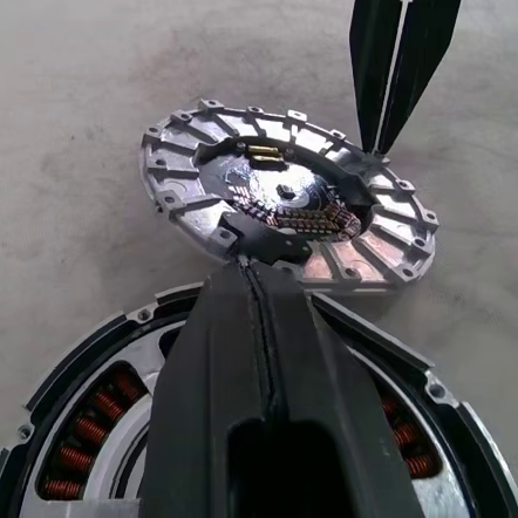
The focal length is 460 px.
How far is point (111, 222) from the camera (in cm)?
15.7
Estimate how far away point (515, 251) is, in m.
0.137
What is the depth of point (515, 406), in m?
0.109
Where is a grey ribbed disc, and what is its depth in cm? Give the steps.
Pixel: (178, 165)
Edges: (140, 149), (435, 241)
Span in pixels = √((435 - 140)² + (241 - 149)²) = 309 px
Real span ≈ 9.4 cm
Distance from the camera = focal length × real span / span in pixels = 460 × 9.4 / 309 = 14.0 cm
